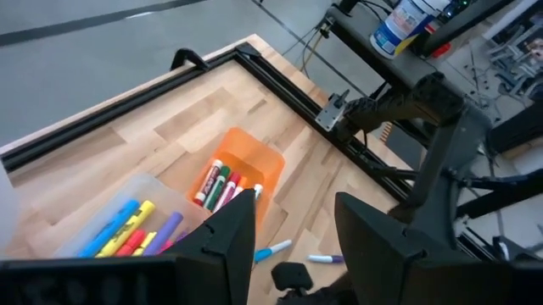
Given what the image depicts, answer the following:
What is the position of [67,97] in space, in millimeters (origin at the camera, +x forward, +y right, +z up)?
(1357, -1031, 286)

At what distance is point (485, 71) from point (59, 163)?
5.546 meters

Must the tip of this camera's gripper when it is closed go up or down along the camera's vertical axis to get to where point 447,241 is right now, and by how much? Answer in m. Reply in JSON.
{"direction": "down", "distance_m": 0.074}

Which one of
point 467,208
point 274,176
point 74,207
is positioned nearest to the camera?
point 74,207

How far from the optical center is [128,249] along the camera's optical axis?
14.93 inches

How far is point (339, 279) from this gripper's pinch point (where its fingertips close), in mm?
275

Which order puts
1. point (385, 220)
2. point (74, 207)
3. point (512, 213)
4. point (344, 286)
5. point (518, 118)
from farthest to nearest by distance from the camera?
point (518, 118) → point (512, 213) → point (74, 207) → point (344, 286) → point (385, 220)

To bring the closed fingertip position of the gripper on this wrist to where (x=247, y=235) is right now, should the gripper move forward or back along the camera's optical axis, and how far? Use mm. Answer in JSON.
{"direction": "back", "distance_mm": 25}

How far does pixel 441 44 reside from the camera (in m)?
0.959

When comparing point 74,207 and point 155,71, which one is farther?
point 155,71

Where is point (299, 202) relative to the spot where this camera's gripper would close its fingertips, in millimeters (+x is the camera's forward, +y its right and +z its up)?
(481, 46, -84)

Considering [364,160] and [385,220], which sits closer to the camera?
[385,220]

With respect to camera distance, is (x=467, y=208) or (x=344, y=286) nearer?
(x=344, y=286)

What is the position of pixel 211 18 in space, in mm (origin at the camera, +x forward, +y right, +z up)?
(2329, -530, 1168)

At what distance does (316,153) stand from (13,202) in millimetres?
579

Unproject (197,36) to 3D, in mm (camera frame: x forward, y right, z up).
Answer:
(2094, -586, 906)

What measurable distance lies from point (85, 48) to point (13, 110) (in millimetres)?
549

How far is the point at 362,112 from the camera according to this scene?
638mm

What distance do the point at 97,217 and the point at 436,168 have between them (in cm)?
45.6

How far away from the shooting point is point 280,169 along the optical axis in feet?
1.814

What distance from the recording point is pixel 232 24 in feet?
7.944

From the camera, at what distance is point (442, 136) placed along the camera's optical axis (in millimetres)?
343

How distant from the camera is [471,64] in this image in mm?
4307

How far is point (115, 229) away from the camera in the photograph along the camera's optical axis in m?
0.384

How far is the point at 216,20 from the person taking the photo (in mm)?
2348

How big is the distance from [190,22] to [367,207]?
2.426 meters

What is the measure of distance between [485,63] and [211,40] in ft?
15.269
